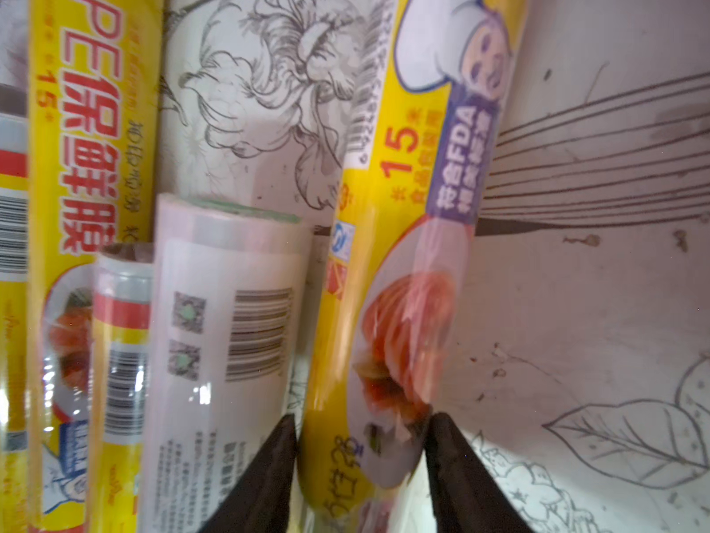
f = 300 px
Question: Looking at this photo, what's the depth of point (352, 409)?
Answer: ~7.6 cm

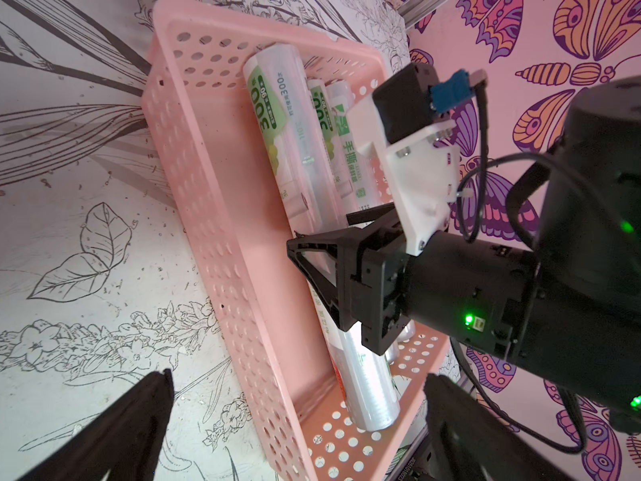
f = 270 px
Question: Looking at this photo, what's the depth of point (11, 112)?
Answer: ~14.0 cm

